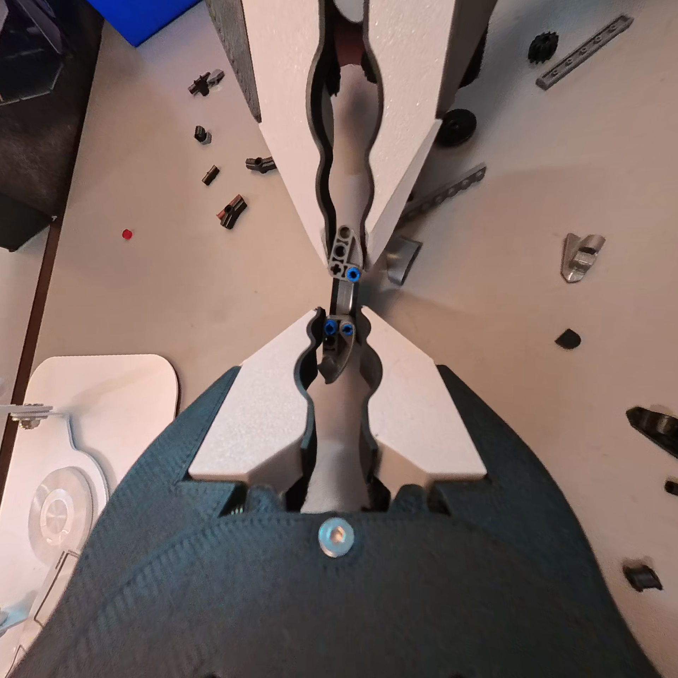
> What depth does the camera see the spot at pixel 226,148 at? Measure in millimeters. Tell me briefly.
The spot at pixel 226,148 appears at a camera distance of 230mm.
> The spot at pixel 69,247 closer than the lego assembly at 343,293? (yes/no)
No
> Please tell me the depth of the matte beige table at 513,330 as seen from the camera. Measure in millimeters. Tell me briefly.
The matte beige table at 513,330 lies at roughly 142mm from the camera.
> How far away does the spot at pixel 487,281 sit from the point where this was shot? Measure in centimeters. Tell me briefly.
Along the camera's viewing axis, the spot at pixel 487,281 is 15.0cm out.
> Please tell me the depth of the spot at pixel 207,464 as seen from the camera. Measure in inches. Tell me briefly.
The distance from the camera to the spot at pixel 207,464 is 2.5in.
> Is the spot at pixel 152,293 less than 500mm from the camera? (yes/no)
Yes
